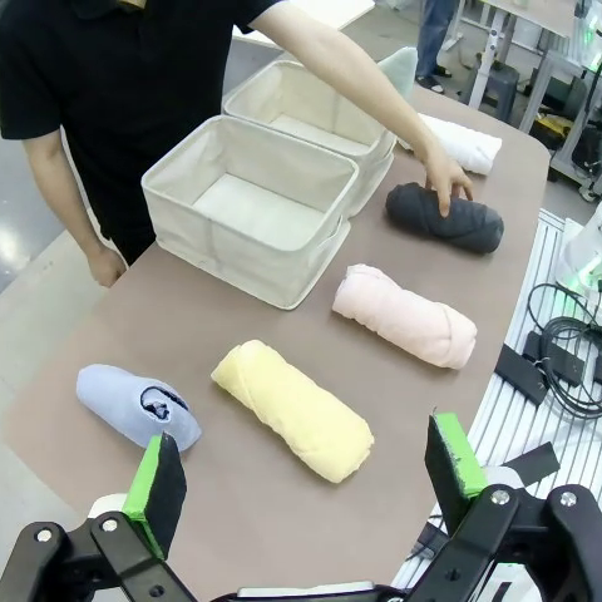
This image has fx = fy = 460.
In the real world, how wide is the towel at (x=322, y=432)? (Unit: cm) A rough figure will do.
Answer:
8 centimetres
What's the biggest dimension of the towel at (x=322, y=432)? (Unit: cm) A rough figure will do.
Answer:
22 centimetres
